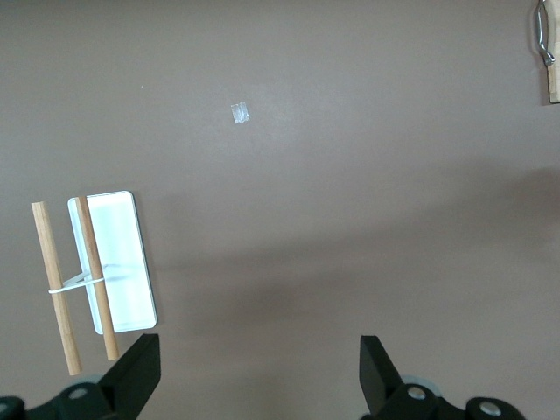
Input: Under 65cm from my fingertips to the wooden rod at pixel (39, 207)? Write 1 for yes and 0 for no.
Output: 1
